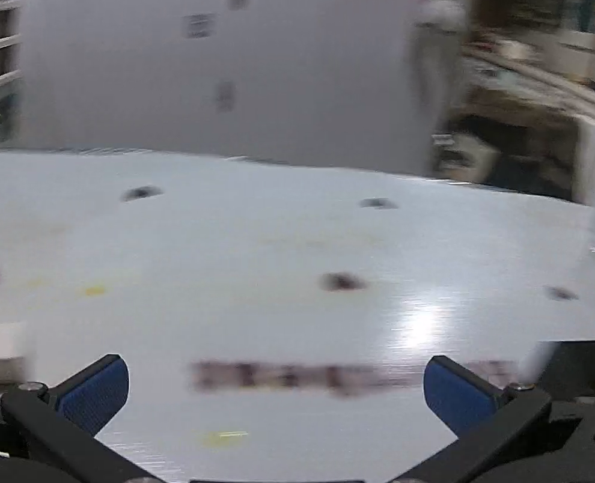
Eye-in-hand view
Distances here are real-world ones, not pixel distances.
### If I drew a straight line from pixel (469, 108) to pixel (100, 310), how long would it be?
1042 mm

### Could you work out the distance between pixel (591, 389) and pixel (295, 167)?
411 mm

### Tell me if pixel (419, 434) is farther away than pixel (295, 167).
no

